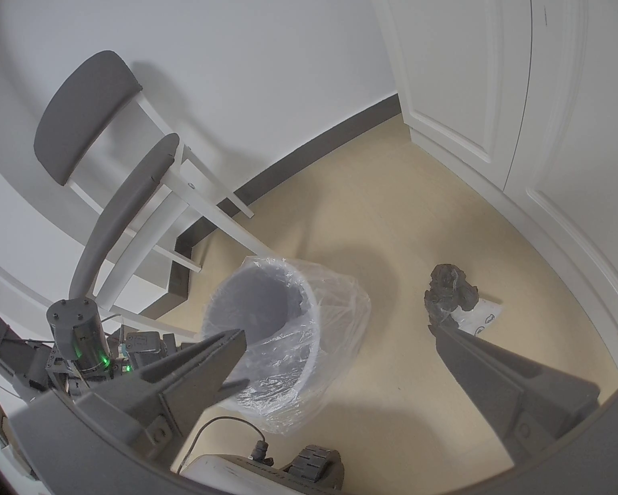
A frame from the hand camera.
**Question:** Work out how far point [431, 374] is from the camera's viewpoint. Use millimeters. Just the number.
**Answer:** 331

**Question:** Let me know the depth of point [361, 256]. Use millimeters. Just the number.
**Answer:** 531

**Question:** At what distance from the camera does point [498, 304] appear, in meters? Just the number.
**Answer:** 0.288

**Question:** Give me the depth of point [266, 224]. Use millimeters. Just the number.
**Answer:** 779

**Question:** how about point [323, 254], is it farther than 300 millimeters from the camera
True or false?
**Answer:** true

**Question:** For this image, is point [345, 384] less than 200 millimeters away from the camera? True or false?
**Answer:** false

